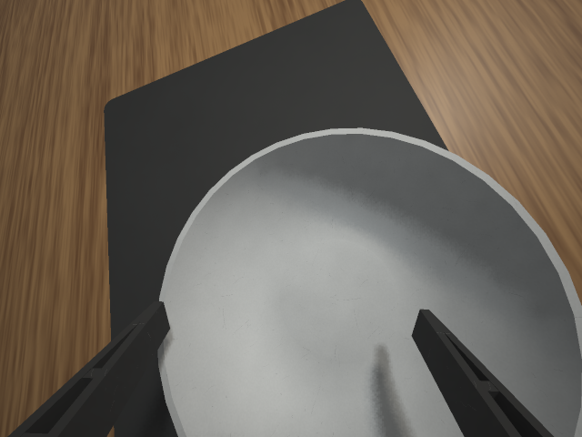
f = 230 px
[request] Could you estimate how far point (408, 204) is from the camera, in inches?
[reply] about 4.5 inches
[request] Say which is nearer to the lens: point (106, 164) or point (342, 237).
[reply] point (342, 237)
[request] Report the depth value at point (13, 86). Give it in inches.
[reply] about 9.1 inches
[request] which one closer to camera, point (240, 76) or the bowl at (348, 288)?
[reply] the bowl at (348, 288)
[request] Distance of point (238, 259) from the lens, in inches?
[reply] about 4.9 inches
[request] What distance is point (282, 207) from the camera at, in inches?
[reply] about 5.1 inches
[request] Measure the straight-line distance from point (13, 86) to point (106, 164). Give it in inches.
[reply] about 6.9 inches
